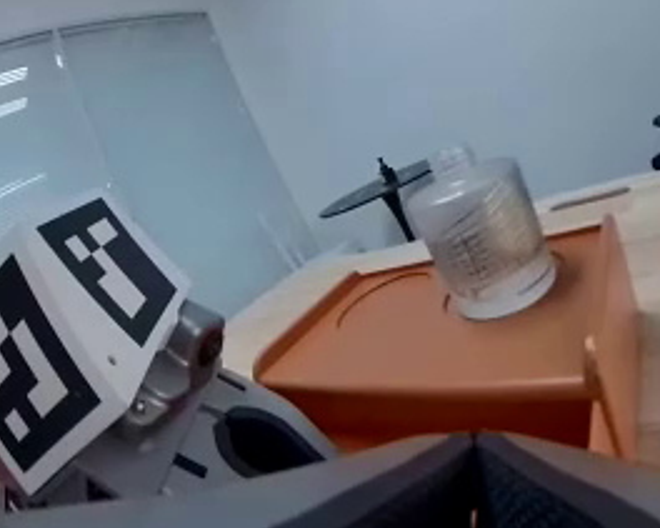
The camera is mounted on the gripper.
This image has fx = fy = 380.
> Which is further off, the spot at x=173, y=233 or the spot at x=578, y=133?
the spot at x=173, y=233
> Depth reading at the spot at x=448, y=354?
0.19 m
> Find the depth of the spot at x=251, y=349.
0.59 m
